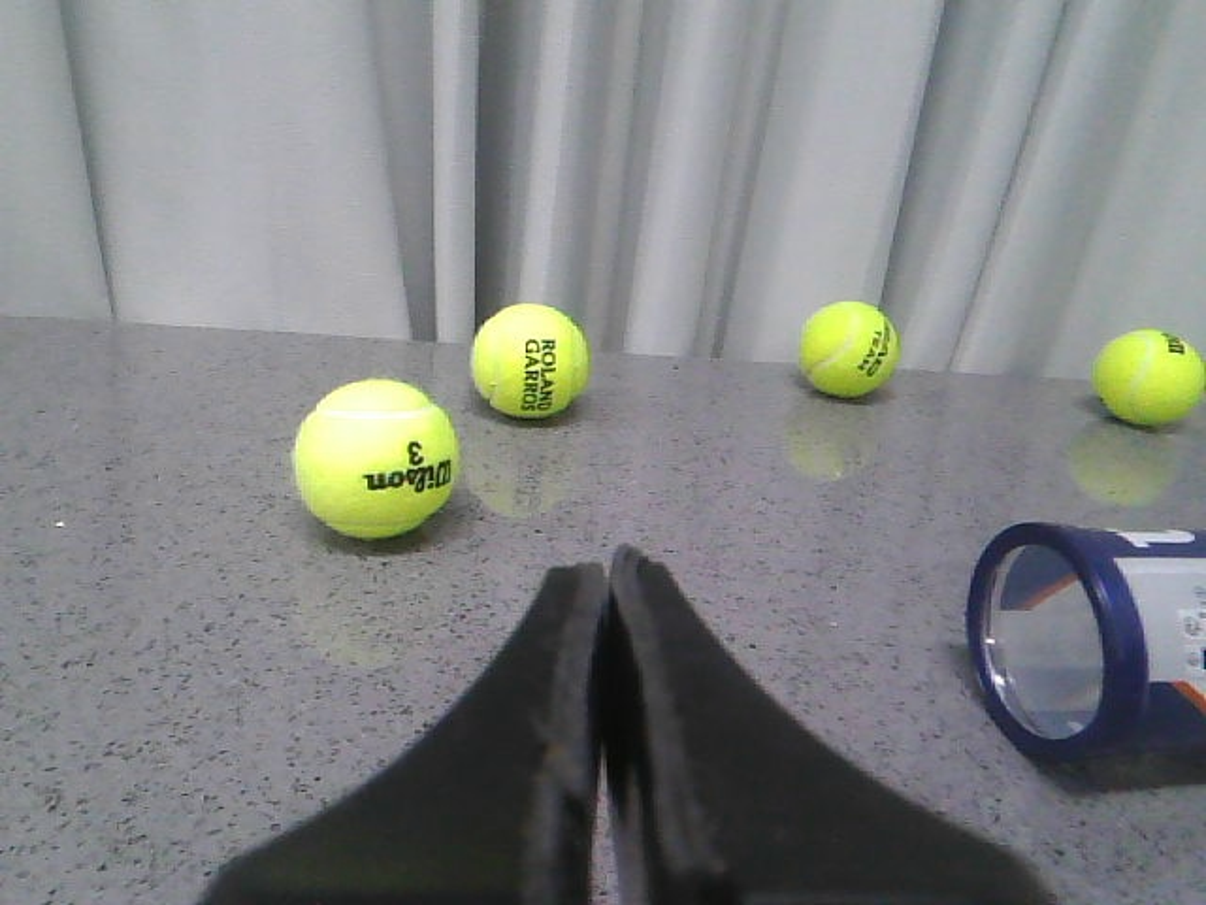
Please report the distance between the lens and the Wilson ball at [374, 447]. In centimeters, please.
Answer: The depth is 36.5 centimeters.
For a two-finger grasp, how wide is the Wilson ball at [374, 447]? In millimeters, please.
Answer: 65 millimeters wide.
